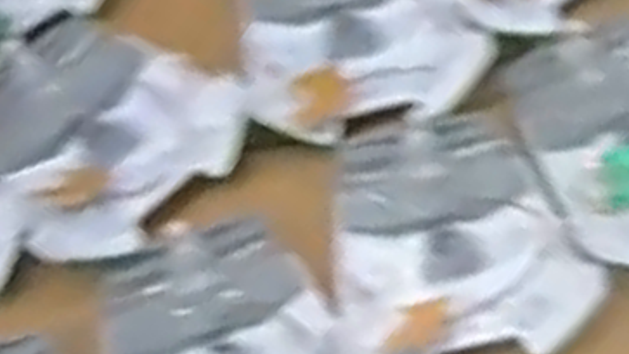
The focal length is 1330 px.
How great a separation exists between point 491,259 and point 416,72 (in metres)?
0.087

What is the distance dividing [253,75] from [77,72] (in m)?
0.079

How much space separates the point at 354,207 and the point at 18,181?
0.452 feet

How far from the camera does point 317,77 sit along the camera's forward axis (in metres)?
0.556

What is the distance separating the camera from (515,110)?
1.825 ft

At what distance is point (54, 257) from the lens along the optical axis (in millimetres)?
532

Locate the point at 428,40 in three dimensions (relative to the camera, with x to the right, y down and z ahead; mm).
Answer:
(49, -58, 568)

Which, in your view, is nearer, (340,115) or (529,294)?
(529,294)

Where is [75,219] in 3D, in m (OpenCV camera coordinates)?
(-0.094, 0.017, 0.543)

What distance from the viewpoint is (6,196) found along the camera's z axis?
550mm

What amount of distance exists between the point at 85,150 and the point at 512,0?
0.626ft

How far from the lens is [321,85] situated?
1.824ft

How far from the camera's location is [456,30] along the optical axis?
55.5 cm

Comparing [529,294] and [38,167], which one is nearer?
[529,294]

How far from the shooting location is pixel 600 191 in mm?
533

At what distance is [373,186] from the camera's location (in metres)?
0.536

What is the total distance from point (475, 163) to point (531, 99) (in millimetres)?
40

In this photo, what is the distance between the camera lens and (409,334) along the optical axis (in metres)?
0.503

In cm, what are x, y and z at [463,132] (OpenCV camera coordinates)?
(6.1, -1.8, 54.7)

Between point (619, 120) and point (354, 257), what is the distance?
129 millimetres
